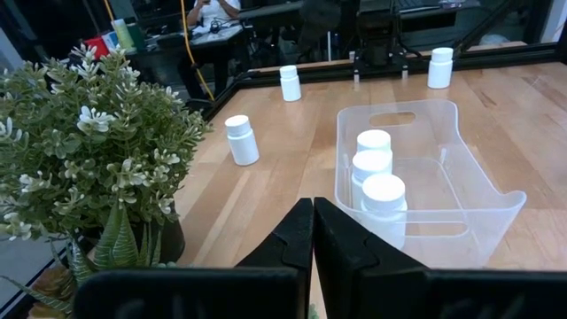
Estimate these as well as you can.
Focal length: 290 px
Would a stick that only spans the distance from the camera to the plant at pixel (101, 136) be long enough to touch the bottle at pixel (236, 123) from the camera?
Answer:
no
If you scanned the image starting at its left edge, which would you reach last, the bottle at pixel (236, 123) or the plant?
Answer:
the bottle
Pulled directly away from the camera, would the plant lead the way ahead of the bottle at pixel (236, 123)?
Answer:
no
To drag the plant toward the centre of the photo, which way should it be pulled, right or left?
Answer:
right
